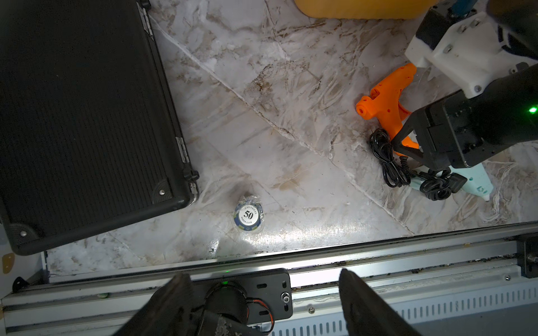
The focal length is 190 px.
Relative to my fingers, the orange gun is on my right.
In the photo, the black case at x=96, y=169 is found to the left of the gripper.
